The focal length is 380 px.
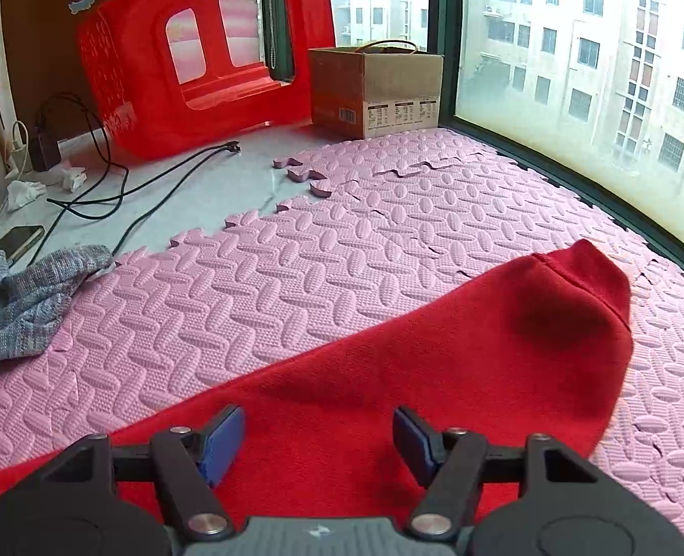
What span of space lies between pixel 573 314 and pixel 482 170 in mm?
338

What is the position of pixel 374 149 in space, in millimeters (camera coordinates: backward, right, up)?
(-499, 45, 176)

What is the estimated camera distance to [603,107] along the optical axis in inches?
15.55

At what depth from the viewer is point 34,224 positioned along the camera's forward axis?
0.38m

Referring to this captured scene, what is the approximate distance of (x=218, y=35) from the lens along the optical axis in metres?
0.74

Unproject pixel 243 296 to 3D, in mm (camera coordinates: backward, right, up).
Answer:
(-263, -69, -12)

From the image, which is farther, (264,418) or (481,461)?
(264,418)

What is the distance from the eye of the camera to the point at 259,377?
0.16 meters

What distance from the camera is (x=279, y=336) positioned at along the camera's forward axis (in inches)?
9.17

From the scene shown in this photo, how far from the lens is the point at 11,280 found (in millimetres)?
210

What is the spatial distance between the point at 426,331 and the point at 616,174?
454 mm

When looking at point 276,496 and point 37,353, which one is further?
point 37,353

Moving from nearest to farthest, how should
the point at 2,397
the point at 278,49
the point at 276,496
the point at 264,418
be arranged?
the point at 276,496 → the point at 264,418 → the point at 2,397 → the point at 278,49

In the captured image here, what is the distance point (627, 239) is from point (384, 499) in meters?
0.42

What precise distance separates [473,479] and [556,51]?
58.8cm

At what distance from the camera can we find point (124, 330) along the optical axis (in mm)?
231

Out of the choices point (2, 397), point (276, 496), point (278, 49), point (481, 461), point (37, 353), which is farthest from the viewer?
point (278, 49)

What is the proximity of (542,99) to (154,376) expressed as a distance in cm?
60.0

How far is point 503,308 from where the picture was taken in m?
0.18

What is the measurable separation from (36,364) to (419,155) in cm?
47.8

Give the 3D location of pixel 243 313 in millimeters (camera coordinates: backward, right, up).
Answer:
(-248, -66, -23)

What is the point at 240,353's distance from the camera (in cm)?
21.9

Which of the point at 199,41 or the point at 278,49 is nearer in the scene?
the point at 199,41
